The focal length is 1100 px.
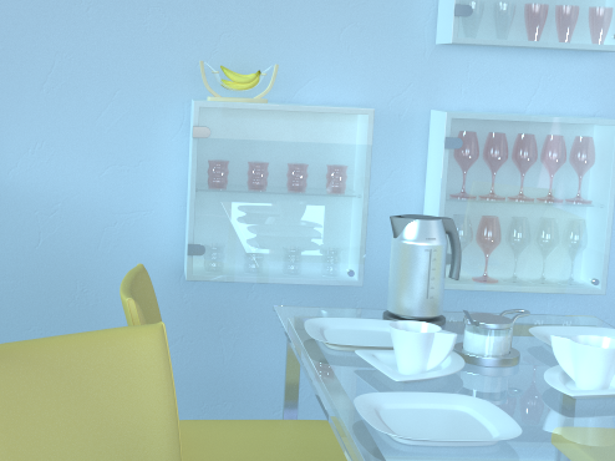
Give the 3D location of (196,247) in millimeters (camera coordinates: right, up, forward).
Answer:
(-278, -42, 2744)

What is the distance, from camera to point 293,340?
84.1 inches

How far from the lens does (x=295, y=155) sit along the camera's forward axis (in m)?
2.75

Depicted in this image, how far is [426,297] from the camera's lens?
7.62ft

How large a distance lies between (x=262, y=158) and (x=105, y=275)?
54 cm

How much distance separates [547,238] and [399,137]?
1.50 ft

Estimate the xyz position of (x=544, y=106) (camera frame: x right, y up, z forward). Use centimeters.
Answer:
(62, 33, 299)

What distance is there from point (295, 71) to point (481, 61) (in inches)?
19.3

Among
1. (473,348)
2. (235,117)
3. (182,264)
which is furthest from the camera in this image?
(182,264)

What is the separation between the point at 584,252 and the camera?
114 inches

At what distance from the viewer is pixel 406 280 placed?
232cm

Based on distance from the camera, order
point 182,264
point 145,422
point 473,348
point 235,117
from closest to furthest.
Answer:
1. point 145,422
2. point 473,348
3. point 235,117
4. point 182,264

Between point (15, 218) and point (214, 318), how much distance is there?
59 centimetres

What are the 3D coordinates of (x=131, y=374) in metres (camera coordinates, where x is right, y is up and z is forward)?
(-0.27, -0.22, 1.68)

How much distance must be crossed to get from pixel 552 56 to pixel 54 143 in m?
1.33

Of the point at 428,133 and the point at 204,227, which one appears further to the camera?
the point at 428,133

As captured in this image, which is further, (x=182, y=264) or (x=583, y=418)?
(x=182, y=264)

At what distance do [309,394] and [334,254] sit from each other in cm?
44

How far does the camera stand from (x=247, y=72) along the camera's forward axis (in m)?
2.86

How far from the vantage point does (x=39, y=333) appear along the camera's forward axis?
2.89 metres

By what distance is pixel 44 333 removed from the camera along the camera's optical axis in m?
2.89

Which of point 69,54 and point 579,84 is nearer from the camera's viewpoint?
point 69,54

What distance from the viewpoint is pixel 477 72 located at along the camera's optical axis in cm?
295
